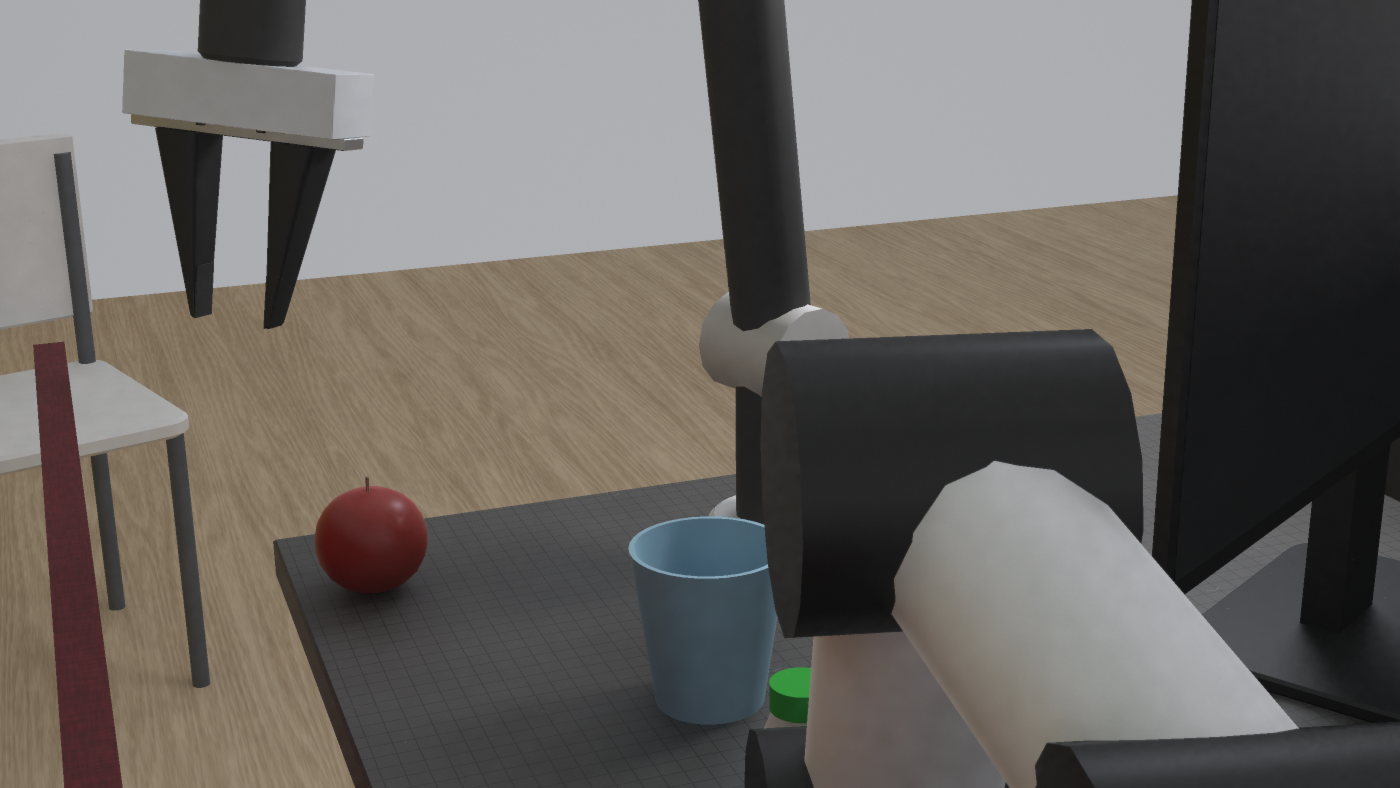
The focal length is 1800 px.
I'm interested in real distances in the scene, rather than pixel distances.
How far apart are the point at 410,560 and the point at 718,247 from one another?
184.10 inches

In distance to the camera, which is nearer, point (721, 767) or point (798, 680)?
point (798, 680)

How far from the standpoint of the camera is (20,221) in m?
2.948

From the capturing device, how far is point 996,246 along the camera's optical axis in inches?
227.70

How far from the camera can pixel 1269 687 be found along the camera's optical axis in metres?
1.050

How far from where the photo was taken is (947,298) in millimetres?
5177

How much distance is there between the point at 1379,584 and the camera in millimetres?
1172

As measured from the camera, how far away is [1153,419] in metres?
1.523

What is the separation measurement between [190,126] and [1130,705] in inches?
24.07

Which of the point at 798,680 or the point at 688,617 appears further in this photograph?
the point at 688,617

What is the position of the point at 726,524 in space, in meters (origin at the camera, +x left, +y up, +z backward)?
(-0.016, -0.077, -1.063)

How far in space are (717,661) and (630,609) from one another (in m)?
0.177

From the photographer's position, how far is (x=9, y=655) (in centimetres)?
303.6

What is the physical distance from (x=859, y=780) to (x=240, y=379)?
4.042 m

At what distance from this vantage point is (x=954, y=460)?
570 mm

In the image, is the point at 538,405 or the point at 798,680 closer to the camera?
the point at 798,680

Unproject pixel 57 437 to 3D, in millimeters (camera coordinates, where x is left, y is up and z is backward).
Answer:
(366, -25, -1025)
